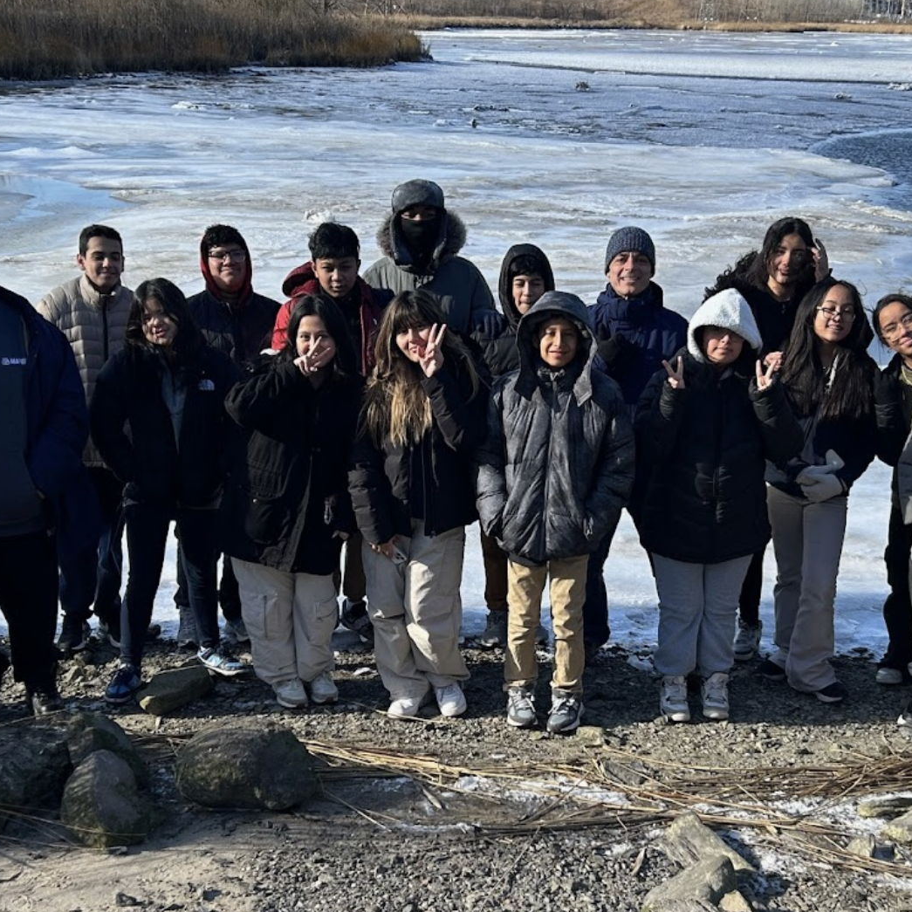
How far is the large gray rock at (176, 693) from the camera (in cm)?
435.9
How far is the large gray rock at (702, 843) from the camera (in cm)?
341.2
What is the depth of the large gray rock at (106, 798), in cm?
344.9
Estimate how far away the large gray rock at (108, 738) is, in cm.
375.6
